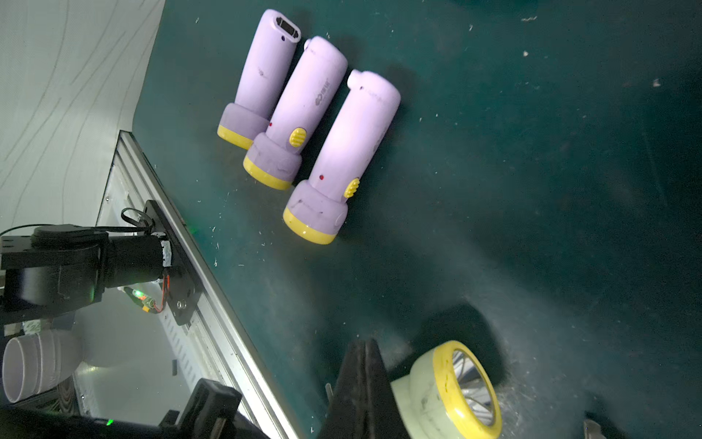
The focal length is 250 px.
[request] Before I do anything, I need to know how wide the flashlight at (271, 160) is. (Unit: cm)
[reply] 3.7 centimeters
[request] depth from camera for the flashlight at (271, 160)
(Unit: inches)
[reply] 8.4 inches
